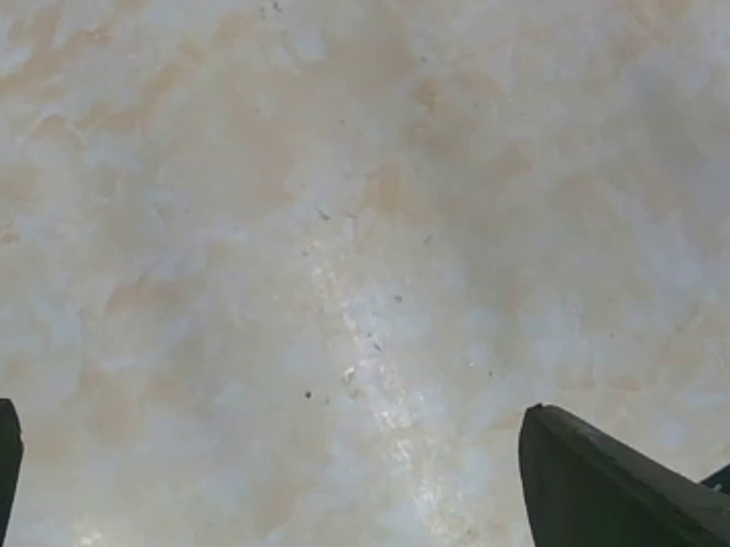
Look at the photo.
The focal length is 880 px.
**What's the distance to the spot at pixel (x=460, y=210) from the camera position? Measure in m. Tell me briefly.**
Around 0.385 meters.

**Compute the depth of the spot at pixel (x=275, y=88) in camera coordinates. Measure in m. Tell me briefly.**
The camera is 0.361 meters from the spot at pixel (x=275, y=88).

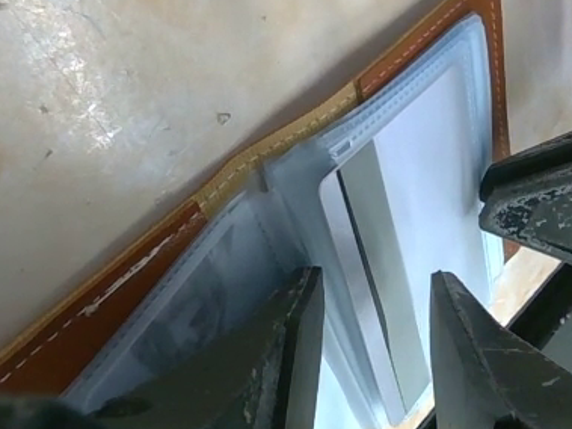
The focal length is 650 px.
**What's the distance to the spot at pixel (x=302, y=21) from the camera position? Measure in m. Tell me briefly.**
Around 0.134 meters.

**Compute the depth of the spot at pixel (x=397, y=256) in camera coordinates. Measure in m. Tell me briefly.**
The camera is 0.159 meters from the spot at pixel (x=397, y=256).

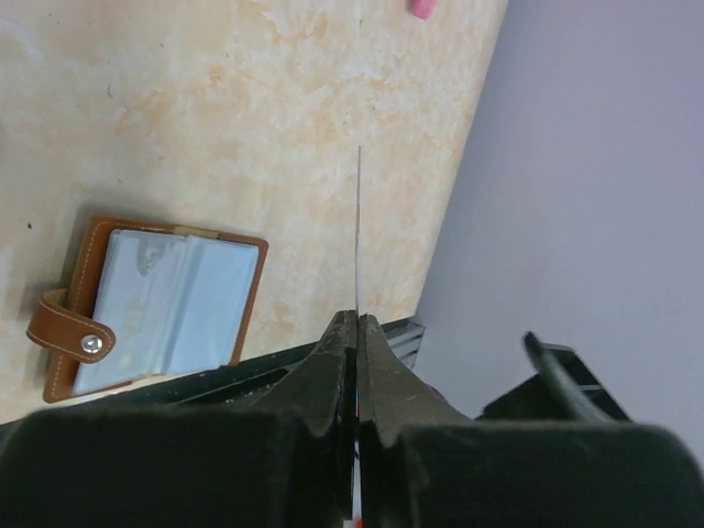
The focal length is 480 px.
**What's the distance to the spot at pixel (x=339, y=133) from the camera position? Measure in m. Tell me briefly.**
Around 0.428 meters.

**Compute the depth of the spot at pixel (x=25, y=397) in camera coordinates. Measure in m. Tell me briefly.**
The camera is 0.249 meters from the spot at pixel (x=25, y=397).

